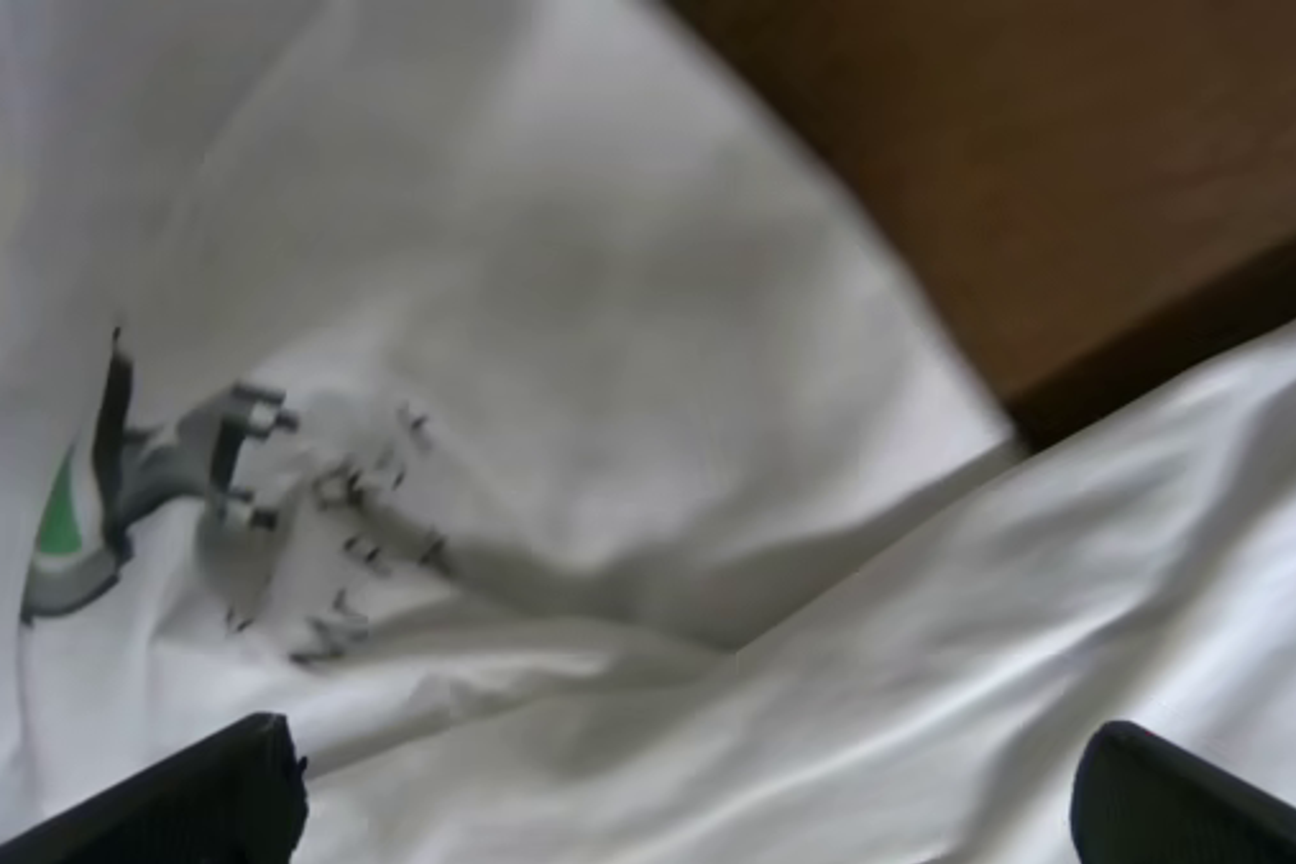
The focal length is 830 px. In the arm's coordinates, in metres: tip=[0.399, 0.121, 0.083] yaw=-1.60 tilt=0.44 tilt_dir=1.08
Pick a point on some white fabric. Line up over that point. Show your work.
White fabric: pixel (1225, 576)
Spot straight below the gripper: (859, 527)
Gap right in the image ~ 0.068 m
Gap up in the image ~ 0.000 m
Image right, in the arm's axes = (cos(yaw), sin(yaw)) = (cos(-1.60), sin(-1.60)) = (-0.029, -1.000)
Image up, in the arm's axes = (-sin(yaw), cos(yaw)) = (1.000, -0.029)
Move = gap right * image right + gap up * image up = 0.068 * (-0.029, -1.000) + 0.000 * (1.000, -0.029) = (-0.002, -0.068) m
Target = tip + move = (0.399, 0.121) + (-0.002, -0.068) = (0.397, 0.053) m
Length of the move = sqrt((-0.002)**2 + (-0.068)**2) = 0.068 m
Lined up to begin with (within 0.02 m)? 0.068 >= 0.02, so no
